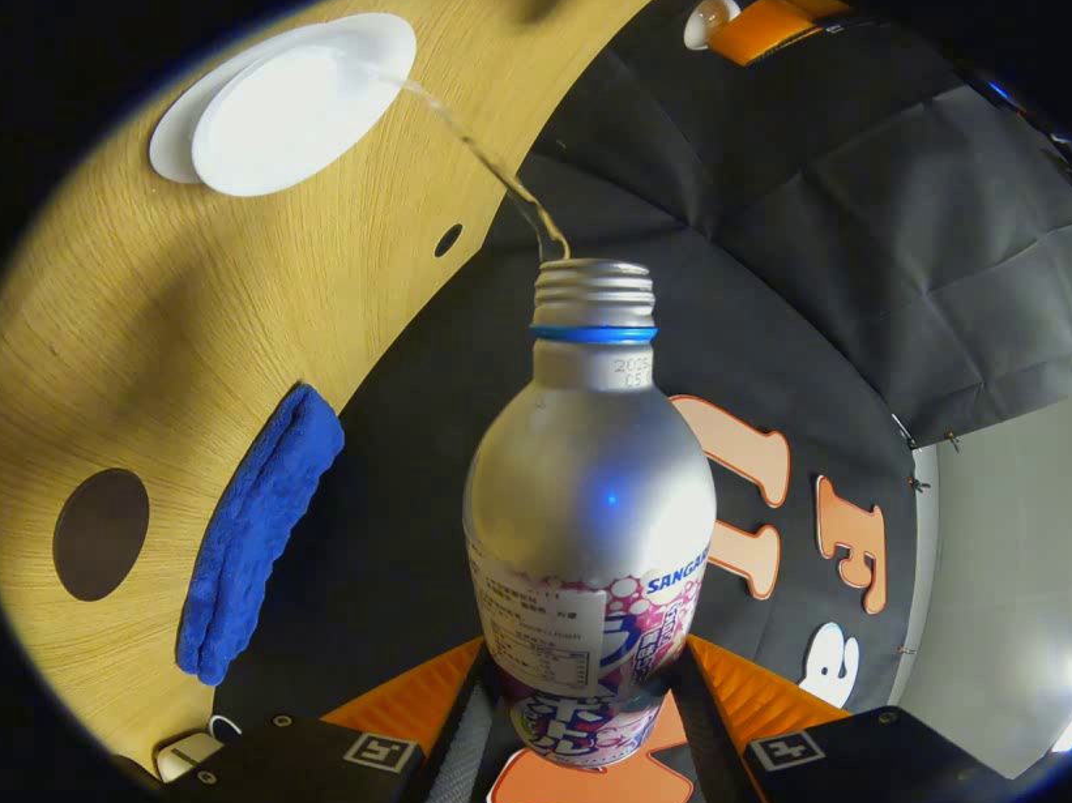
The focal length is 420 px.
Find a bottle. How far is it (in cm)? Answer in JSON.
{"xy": [592, 492], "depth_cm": 7.4}
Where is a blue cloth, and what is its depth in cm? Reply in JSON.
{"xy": [300, 440], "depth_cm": 29.7}
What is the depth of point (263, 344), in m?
0.205
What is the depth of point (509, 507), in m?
0.077
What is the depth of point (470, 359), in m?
0.488
